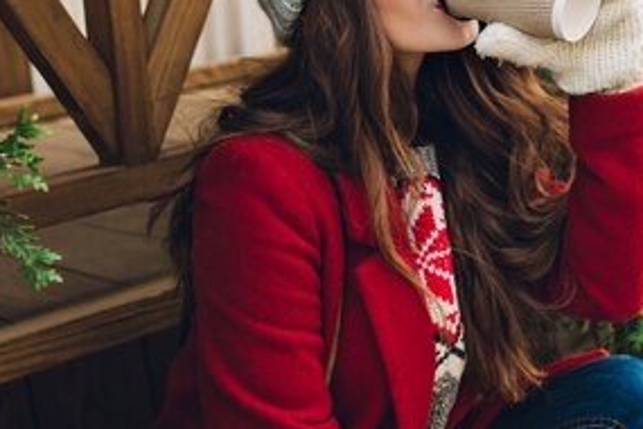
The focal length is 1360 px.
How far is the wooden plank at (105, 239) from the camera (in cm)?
268.0
